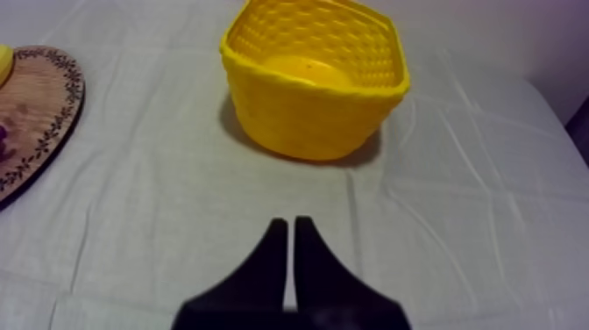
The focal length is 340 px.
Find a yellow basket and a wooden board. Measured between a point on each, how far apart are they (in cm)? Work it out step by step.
Yellow basket: at (306, 122), depth ~ 29.9 cm
Wooden board: at (39, 105), depth ~ 31.2 cm
Offset in the image plane ~ 31.9 cm
Depth offset = 31.2 - 29.9 = 1.3 cm
Total distance = sqrt(offset in the image plane**2 + depth offset**2) = sqrt(31.9**2 + 1.3**2) = 31.9 cm
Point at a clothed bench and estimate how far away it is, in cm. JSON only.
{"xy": [457, 202], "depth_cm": 36.3}
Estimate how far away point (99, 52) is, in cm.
39.9
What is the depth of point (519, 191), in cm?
40.5
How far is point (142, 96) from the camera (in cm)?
36.0
